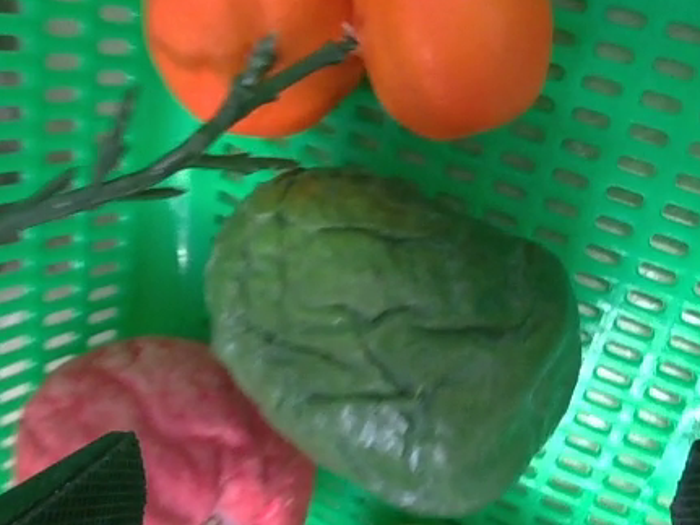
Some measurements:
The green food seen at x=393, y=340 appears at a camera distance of 10 centimetres.
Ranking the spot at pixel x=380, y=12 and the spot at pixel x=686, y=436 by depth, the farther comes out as the spot at pixel x=686, y=436.
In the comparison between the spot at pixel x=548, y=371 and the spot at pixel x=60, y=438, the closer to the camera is the spot at pixel x=548, y=371.
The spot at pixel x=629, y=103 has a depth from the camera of 12 centimetres.
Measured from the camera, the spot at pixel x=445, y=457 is 10 centimetres away.
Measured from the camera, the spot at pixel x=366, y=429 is 10 centimetres away.
